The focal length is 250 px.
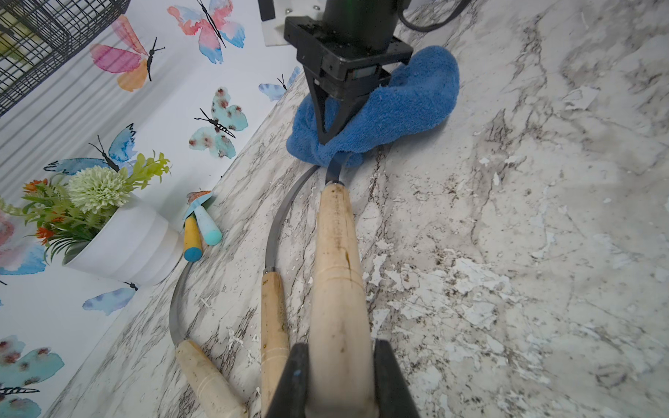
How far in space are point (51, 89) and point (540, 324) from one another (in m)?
0.65

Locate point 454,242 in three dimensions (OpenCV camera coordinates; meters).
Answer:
(0.090, 0.024, 0.188)

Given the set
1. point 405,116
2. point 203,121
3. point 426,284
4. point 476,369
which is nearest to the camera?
point 476,369

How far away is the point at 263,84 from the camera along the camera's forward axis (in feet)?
1.99

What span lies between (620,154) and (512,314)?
0.12m

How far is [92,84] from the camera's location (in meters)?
0.41

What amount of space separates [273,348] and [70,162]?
0.47 meters

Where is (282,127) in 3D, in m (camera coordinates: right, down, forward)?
(-0.104, -0.151, 0.492)

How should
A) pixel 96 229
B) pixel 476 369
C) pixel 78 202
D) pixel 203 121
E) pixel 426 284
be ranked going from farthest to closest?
1. pixel 203 121
2. pixel 96 229
3. pixel 78 202
4. pixel 426 284
5. pixel 476 369

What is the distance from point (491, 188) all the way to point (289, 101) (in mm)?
467

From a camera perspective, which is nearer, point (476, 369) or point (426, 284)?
point (476, 369)

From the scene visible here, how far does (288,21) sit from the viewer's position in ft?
0.59

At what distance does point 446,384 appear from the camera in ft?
0.47

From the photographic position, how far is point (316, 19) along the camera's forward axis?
8.09 inches

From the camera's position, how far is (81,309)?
42.8 cm

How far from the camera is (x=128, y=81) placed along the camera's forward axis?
441mm

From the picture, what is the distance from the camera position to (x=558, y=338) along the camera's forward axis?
130mm

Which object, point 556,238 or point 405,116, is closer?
point 556,238

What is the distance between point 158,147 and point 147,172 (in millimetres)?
129

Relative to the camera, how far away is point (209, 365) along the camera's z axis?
9.19 inches

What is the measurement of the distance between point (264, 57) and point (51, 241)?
51.6 cm

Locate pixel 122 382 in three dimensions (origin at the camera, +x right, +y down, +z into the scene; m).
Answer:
(-0.278, 0.212, 0.316)

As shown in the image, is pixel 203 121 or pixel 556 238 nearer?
pixel 556 238
